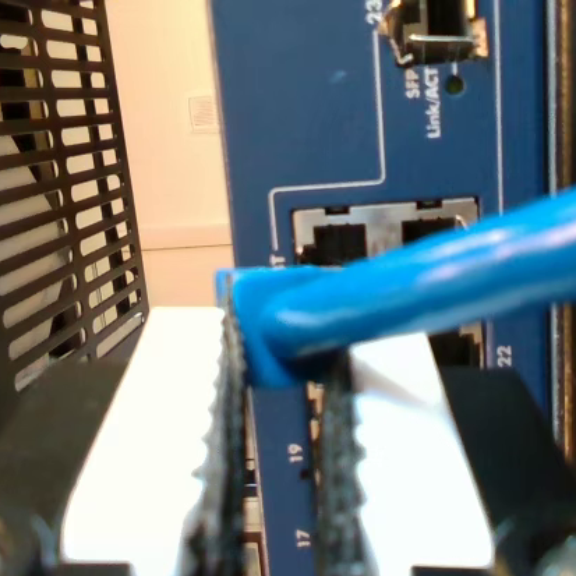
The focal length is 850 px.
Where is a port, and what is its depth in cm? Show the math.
Position in the image: (428, 31)
Opposite edges: (384, 33), (486, 33)
Apparent span = 486 - 384 = 102 px
True span ≈ 1.4 cm
Distance from the camera = focal length · true span / apparent span = 850 · 1.4 / 102 = 11.7 cm
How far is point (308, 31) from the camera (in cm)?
11.9
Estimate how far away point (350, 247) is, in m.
0.127
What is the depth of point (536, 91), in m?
0.118
